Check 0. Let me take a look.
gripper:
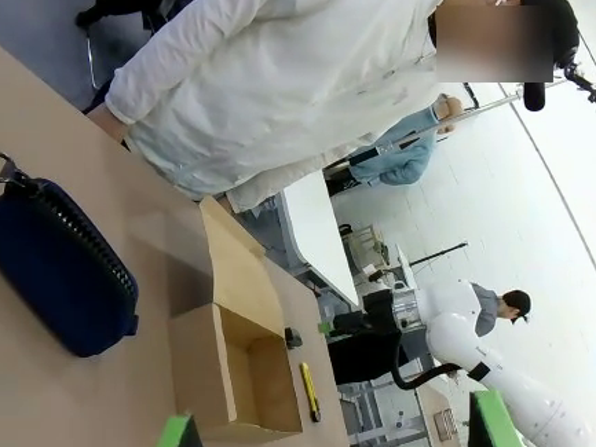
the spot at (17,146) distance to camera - 1.8 feet
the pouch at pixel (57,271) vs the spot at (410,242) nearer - the pouch at pixel (57,271)
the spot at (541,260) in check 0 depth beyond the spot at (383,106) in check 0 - 10.4 feet
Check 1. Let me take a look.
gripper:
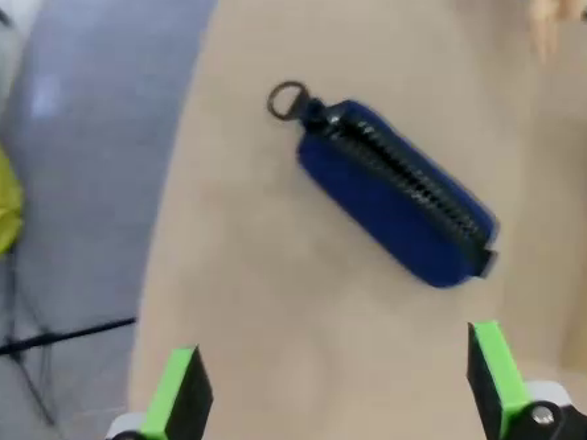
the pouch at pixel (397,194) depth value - 1.3 feet
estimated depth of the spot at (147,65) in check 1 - 4.6 feet
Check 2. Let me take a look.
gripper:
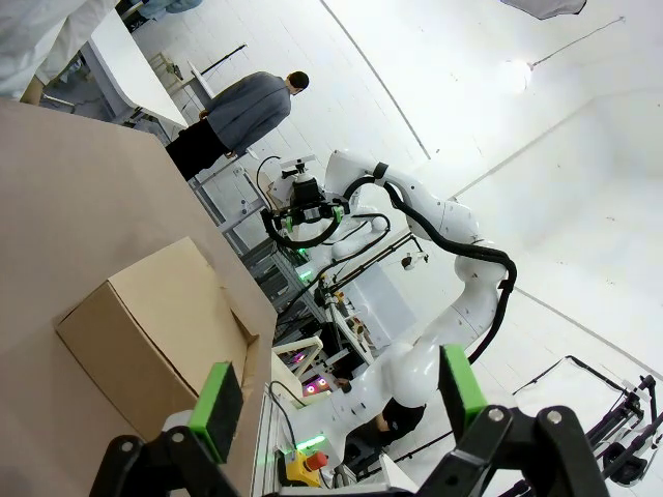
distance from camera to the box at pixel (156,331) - 1.0 feet
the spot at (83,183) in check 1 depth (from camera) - 4.5 feet
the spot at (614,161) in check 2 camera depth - 13.5 feet
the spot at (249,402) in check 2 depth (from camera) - 1.8 feet
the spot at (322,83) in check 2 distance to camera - 12.3 feet
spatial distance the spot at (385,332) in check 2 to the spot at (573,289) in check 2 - 6.8 feet
